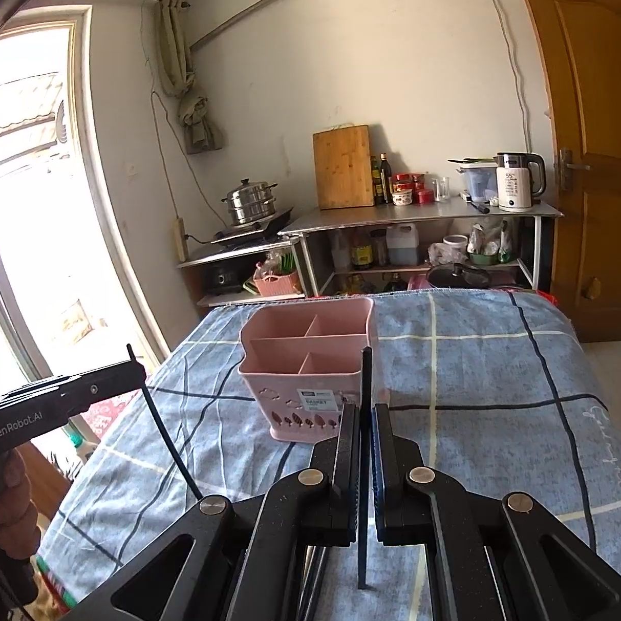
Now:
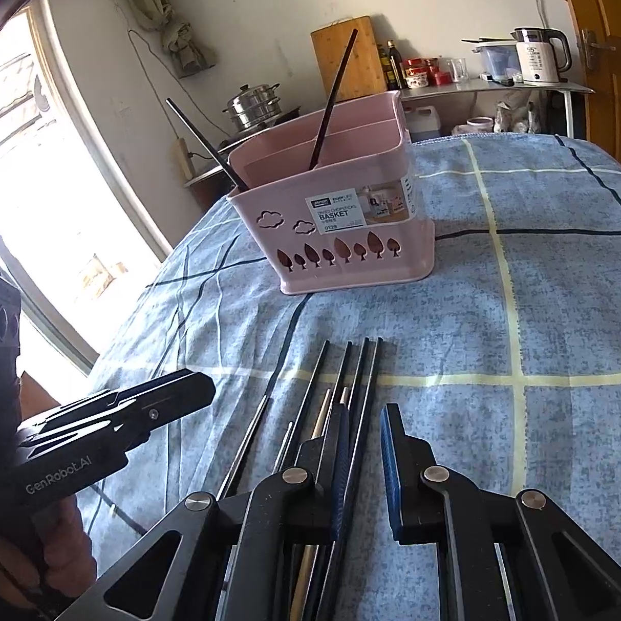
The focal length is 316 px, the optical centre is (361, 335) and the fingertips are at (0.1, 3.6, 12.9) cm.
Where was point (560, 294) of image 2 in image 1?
[468, 467]
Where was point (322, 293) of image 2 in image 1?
[302, 444]
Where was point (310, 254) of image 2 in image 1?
[296, 419]
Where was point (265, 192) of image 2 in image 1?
[268, 377]
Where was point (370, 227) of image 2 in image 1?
[341, 411]
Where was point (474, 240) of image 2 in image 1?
[416, 416]
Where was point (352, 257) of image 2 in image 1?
[326, 426]
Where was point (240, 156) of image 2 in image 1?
[249, 331]
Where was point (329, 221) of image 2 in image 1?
[312, 404]
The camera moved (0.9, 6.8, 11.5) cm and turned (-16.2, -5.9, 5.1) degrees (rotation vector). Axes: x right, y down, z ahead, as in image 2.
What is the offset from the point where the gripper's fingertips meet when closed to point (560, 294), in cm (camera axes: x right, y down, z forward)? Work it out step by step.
Match in image 1: (468, 467)
Lens distortion: too large to triangulate
Depth ≈ 19.1 cm
Right of the camera ≈ 14.2 cm
Down from the camera ≈ -2.9 cm
Offset = (right, down, depth) - fingertips = (14.2, -2.9, 19.1) - (0.1, 3.6, 12.9) = (14.1, -6.5, 6.2) cm
Is that point where the fingertips would close? no
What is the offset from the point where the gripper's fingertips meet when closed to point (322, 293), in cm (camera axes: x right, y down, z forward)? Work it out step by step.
Match in image 1: (302, 444)
Lens distortion: too large to triangulate
Depth ≈ 27.7 cm
Right of the camera = (x - centre x) * depth / focal length = (322 - 361) * 27.7 / 316 = -3.4 cm
Down from the camera = (y - centre y) * depth / focal length = (293 - 335) * 27.7 / 316 = -3.7 cm
Offset = (right, down, depth) - fingertips = (-3.4, -3.7, 27.7) - (0.1, 3.6, 12.9) = (-3.5, -7.3, 14.8) cm
Is that point where the fingertips would close? no
